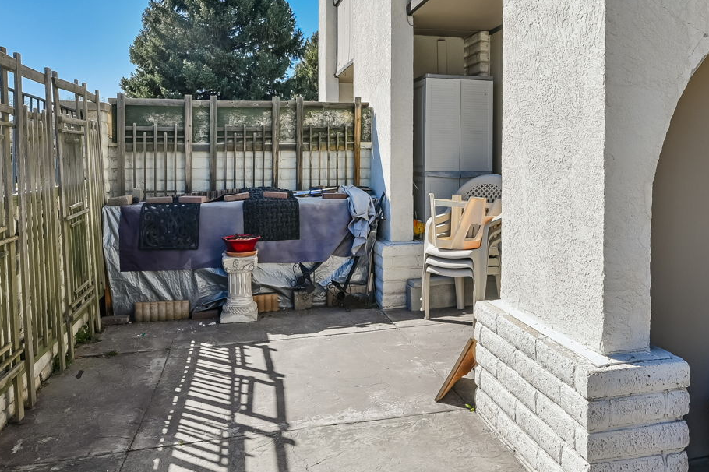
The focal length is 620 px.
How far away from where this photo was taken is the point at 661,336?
9.67 ft

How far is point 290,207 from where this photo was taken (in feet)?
22.0

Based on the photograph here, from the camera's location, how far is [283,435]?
3664 mm

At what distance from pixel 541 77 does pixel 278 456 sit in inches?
92.9

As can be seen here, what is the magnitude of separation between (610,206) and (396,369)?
8.35ft

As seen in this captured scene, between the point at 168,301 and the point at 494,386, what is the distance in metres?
4.05

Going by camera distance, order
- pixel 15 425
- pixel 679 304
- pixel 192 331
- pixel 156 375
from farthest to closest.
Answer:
pixel 192 331, pixel 156 375, pixel 15 425, pixel 679 304

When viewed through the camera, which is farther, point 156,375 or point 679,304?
point 156,375

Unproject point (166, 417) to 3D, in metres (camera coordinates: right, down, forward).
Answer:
(-1.07, 1.05, 4.04)

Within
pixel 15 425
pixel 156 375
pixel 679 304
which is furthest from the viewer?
pixel 156 375

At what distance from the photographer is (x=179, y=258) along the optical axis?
6564mm

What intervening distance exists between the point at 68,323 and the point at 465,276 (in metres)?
3.32

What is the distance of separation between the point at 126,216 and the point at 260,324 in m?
1.75

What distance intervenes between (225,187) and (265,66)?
13927 mm

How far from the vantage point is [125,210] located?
6520 mm

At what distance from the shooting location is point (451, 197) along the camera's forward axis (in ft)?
21.3

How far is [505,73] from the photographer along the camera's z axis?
132 inches

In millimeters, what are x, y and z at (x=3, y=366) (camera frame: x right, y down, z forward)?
(-1941, 703, 3935)

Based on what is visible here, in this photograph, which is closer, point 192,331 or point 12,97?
point 12,97

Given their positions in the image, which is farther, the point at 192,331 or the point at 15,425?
the point at 192,331

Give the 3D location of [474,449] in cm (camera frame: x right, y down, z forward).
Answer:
(66, 110, 332)

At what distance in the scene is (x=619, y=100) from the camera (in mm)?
2369

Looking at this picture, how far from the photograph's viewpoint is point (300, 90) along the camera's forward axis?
22320 millimetres
